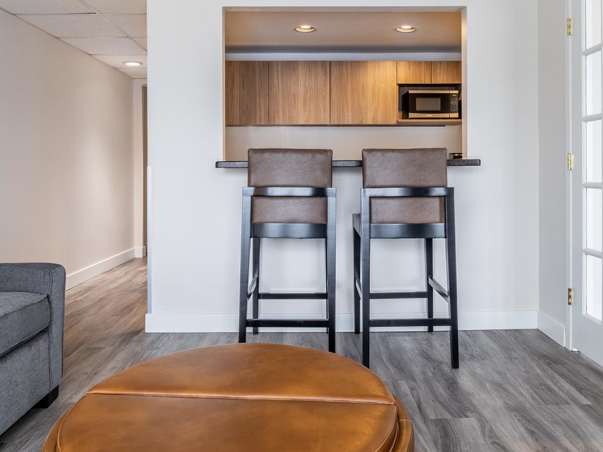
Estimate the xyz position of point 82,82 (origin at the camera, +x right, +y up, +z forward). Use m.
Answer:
(-1.98, 1.31, 5.26)

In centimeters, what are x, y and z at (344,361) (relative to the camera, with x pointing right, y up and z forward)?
(12, -36, 147)

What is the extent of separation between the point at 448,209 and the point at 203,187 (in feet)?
5.05

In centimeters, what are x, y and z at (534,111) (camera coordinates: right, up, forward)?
(144, 71, 332)

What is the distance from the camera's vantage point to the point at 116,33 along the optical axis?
4.50 metres

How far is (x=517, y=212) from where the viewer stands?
3.36 metres

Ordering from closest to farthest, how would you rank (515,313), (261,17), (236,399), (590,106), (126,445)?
(126,445), (236,399), (590,106), (515,313), (261,17)

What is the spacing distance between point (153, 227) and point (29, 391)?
1442 mm

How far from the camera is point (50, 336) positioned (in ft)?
7.77

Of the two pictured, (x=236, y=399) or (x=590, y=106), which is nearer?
(x=236, y=399)

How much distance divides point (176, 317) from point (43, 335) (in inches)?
47.8

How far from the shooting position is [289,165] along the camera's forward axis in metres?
2.81

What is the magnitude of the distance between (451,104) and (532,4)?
6.54ft

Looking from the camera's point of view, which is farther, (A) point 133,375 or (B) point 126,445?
(A) point 133,375

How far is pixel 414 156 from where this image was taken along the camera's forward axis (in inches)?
107

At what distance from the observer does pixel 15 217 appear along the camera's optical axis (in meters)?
4.05

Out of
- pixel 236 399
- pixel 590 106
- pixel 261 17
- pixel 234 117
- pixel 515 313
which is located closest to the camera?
pixel 236 399

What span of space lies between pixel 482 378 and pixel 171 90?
242 cm

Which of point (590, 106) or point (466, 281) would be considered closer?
point (590, 106)

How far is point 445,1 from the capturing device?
334cm

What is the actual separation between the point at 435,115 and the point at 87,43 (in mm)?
3164

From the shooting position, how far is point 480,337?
3221 millimetres

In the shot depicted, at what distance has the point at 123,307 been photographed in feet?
13.9
